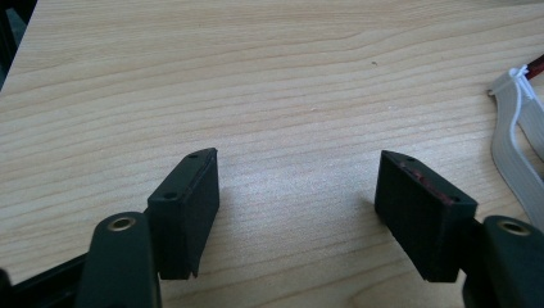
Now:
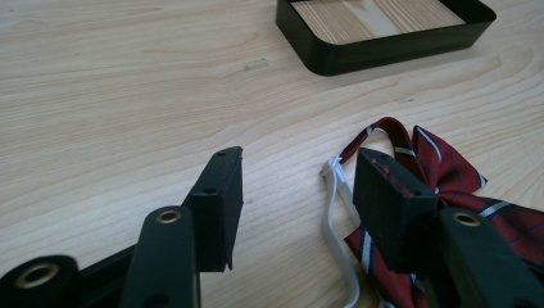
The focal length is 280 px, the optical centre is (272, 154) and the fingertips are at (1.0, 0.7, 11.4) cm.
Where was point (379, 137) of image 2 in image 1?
out of view
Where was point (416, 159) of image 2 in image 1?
out of view
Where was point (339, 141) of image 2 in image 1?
[511, 62]
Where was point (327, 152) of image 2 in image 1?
[494, 72]
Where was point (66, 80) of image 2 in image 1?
out of view
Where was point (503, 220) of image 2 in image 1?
out of view
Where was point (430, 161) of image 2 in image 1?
out of view
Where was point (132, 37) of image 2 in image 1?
out of view
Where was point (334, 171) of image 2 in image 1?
[517, 83]
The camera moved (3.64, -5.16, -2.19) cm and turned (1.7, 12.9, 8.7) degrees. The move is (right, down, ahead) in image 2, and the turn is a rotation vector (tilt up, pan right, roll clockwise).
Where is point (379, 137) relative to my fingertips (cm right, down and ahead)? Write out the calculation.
Match in image 1: out of view, so can't triangulate
Depth by eye ~ 20.2 cm
Right of the camera = (x - centre x) * depth / focal length = (379 - 272) * 20.2 / 280 = 7.7 cm
Down from the camera = (y - centre y) * depth / focal length = (137 - 154) * 20.2 / 280 = -1.2 cm
Offset = (right, down, depth) - fingertips = (7.7, -1.2, 20.2) - (1.0, 0.7, 11.4) = (6.7, -1.9, 8.8) cm
Is that point where the fingertips would close? no
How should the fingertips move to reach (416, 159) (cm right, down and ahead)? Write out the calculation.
Match in image 1: out of view, so can't triangulate
Depth by eye ~ 18.0 cm
Right of the camera = (x - centre x) * depth / focal length = (416 - 272) * 18.0 / 280 = 9.3 cm
Down from the camera = (y - centre y) * depth / focal length = (159 - 154) * 18.0 / 280 = 0.3 cm
Offset = (right, down, depth) - fingertips = (9.3, 0.3, 18.0) - (1.0, 0.7, 11.4) = (8.3, -0.4, 6.6) cm
Is that point where the fingertips would close? no
